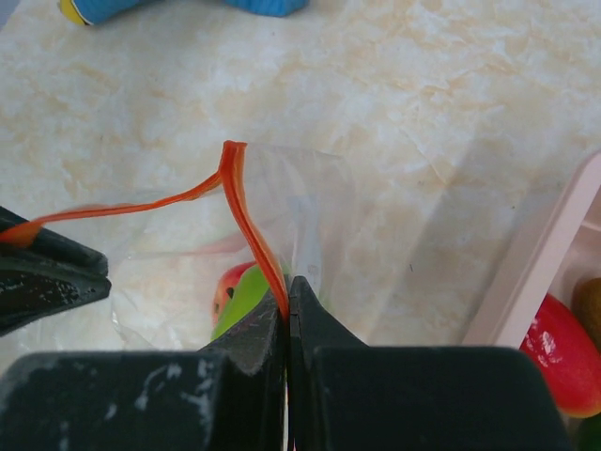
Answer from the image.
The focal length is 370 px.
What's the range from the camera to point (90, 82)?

Roughly 43.2 centimetres.

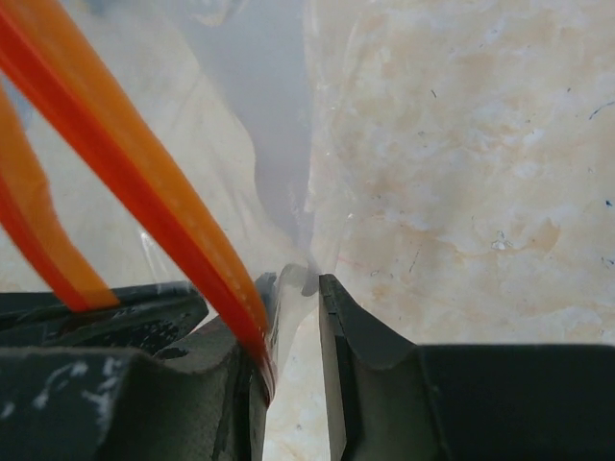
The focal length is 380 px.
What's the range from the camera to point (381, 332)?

Roughly 9.1 centimetres.

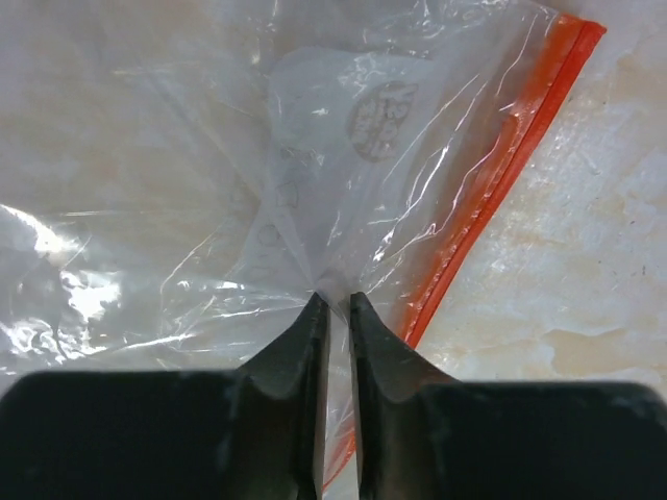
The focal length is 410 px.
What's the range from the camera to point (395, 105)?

Roughly 12.8 centimetres.

